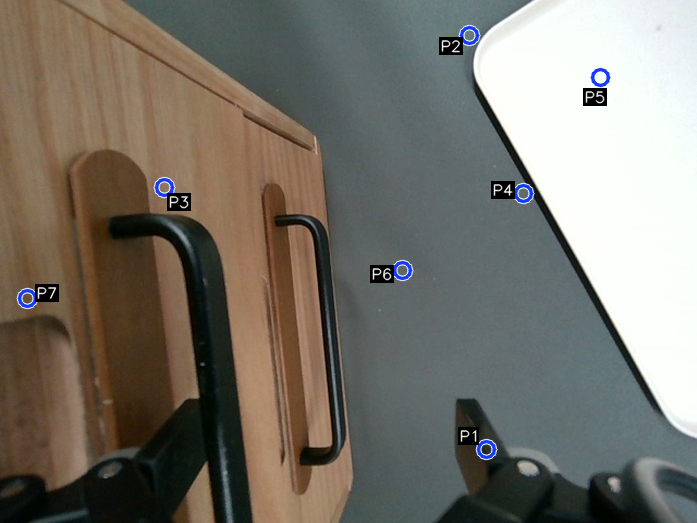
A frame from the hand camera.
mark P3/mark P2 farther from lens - Mark P2.
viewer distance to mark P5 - 33.0cm.
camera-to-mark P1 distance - 10.5cm.
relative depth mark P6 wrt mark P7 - 27.8cm.
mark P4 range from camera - 35.8cm.
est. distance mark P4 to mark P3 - 29.2cm.
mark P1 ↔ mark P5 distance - 33.8cm.
